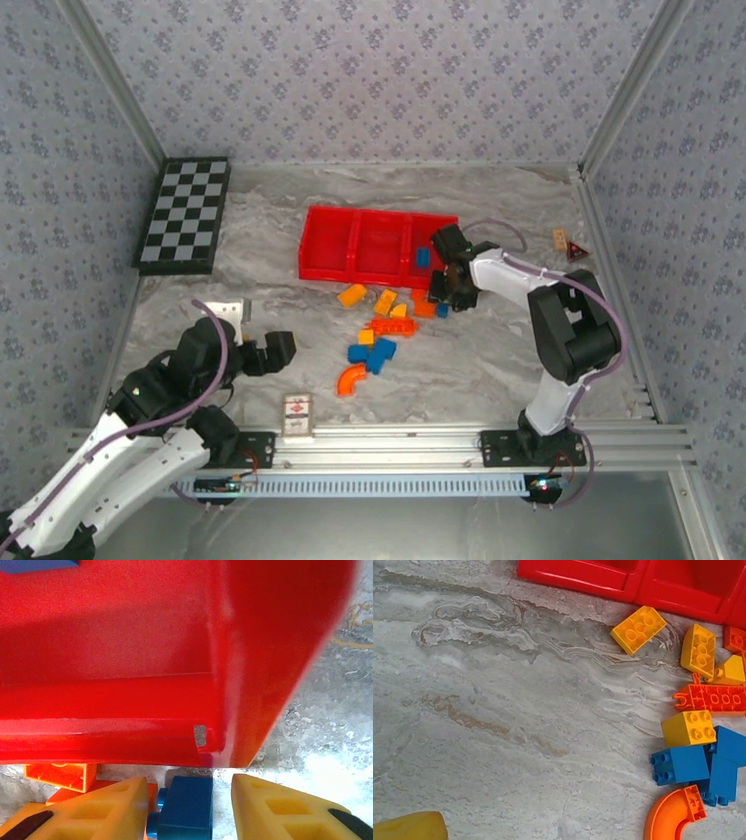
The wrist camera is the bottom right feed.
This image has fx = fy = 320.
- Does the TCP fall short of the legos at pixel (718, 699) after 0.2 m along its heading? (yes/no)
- Yes.
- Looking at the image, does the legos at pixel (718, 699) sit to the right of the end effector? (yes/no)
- Yes.
